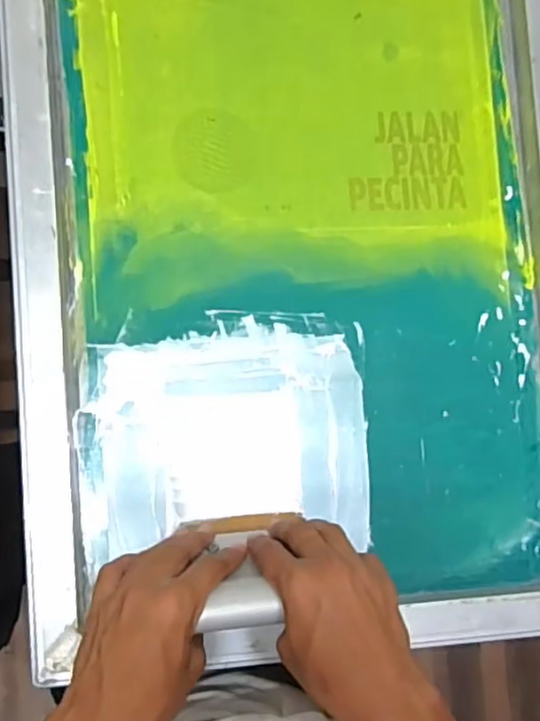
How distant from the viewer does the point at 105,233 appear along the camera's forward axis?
547mm

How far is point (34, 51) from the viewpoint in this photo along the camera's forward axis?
548 millimetres

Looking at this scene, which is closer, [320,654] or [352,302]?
[320,654]

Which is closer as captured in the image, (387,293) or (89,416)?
(89,416)

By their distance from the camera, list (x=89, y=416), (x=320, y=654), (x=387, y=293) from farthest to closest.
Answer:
1. (x=387, y=293)
2. (x=89, y=416)
3. (x=320, y=654)

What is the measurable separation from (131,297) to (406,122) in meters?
0.28

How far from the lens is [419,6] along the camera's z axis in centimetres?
62.9

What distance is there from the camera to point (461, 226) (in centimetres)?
58.4

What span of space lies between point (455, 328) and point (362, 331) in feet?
0.27

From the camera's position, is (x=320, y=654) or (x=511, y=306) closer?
(x=320, y=654)

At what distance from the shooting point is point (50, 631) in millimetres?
443

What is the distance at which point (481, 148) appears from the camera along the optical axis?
0.61m

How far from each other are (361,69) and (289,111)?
77 millimetres

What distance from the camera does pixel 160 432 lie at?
51.0 centimetres

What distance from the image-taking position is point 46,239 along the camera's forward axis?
515 millimetres

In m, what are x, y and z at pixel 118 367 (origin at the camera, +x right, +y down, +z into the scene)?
(-0.122, 0.009, 0.520)

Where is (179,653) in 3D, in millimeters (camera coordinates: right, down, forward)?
(-52, 169, 344)

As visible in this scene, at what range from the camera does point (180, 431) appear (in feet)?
1.68

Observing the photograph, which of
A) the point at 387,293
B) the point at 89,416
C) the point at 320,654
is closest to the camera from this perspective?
the point at 320,654

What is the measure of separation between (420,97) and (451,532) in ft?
1.24

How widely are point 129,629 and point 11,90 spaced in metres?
0.43

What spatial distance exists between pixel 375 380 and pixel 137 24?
0.36 metres

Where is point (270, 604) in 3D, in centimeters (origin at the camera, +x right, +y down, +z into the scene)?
(0.0, 15.2, 37.5)
